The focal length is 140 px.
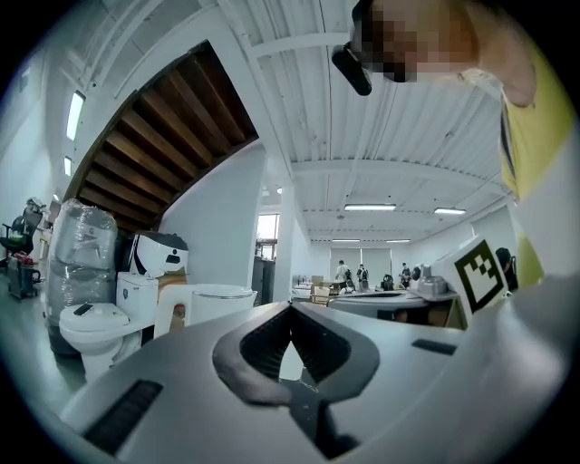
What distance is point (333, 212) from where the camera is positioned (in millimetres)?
3590

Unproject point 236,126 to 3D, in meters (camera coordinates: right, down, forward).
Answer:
(-0.631, -1.277, 1.324)

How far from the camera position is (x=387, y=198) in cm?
289.6

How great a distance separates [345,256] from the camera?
4.00m

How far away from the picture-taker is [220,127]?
4.294 ft

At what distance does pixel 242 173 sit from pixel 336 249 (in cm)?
348.3

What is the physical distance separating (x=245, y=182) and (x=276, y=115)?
87.8 cm

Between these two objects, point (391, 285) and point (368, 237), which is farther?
point (368, 237)

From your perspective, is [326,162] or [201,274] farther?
[326,162]

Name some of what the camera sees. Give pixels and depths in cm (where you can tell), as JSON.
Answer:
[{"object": "wrapped water dispenser", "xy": [82, 255]}, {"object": "kettle", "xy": [198, 311], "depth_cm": 20.5}]

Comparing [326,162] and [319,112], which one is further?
[326,162]

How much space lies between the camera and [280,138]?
150.3 centimetres

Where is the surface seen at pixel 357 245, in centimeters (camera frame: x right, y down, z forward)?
(215.9, 37.5, 403.8)

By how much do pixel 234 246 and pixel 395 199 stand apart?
12.201 ft

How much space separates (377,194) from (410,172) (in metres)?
1.06

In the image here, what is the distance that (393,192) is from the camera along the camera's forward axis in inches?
103.42

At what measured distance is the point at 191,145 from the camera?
1224 mm

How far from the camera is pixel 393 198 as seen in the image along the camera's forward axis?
285.3 cm
